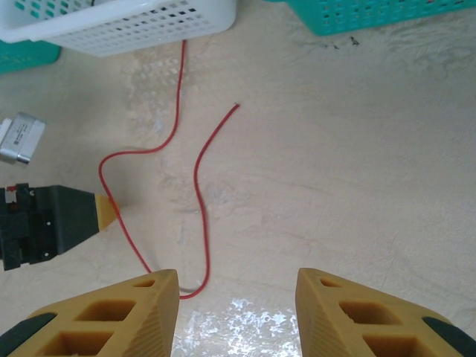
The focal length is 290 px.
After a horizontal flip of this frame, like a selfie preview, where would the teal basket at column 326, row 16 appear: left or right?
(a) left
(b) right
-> (a) left
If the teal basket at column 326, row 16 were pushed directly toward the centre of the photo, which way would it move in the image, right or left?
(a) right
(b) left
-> (b) left
